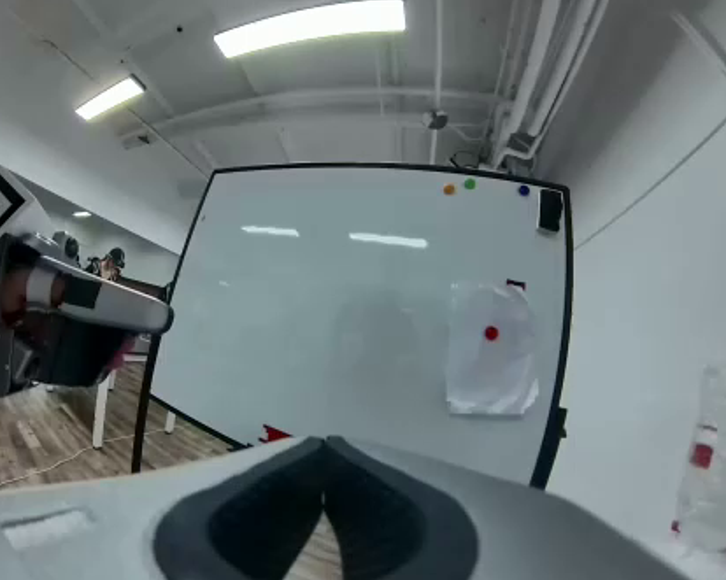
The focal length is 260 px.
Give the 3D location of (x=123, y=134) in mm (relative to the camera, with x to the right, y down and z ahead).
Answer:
(-3462, -2432, 2715)

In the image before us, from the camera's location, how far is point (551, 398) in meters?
0.535

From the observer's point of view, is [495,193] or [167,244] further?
[167,244]

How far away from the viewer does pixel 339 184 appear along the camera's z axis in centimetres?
77.8

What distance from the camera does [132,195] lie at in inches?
120.55

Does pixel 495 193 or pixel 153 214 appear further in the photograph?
pixel 153 214

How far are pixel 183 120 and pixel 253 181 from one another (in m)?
3.194

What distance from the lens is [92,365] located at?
0.140 meters

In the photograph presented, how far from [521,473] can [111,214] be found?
16.154 feet

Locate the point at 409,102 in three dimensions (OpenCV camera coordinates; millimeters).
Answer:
(488, -1808, 2306)

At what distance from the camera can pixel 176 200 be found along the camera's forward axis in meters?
3.737

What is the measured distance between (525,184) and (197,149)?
4.107m

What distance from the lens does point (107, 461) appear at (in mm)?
1093

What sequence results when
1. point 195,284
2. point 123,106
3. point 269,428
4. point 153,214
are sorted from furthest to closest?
point 153,214 > point 123,106 > point 195,284 > point 269,428

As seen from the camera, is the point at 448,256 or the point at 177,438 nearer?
the point at 448,256

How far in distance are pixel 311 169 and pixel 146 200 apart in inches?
164.03

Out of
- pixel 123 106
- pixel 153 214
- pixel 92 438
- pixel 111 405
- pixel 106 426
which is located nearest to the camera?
pixel 92 438

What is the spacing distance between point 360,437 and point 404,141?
3.053 metres

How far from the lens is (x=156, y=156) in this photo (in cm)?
316.5

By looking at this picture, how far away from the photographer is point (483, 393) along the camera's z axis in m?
0.552

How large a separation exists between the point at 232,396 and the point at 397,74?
2745 mm

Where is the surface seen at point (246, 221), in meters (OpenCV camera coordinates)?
(-0.381, -0.232, 0.815)

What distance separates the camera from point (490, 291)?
24.30 inches
